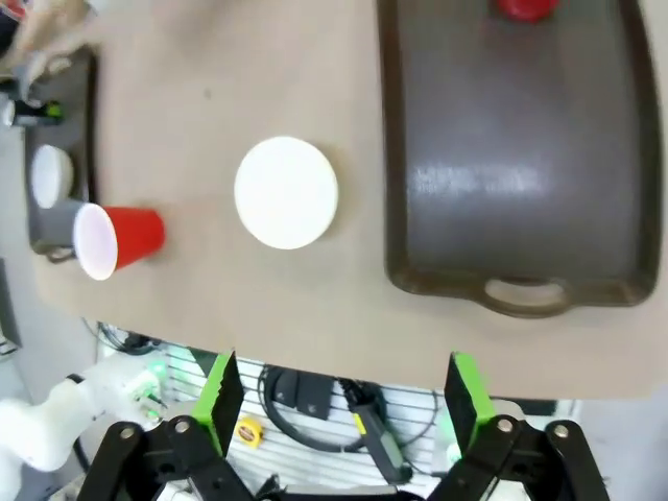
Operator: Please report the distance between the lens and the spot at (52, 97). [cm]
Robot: roughly 57.4 cm
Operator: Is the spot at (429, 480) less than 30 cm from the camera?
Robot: no
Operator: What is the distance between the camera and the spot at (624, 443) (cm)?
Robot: roughly 115.2 cm
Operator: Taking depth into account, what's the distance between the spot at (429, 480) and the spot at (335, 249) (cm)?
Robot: roughly 45.5 cm
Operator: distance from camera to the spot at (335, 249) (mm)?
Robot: roughly 420 mm
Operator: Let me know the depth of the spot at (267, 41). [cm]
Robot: roughly 39.5 cm
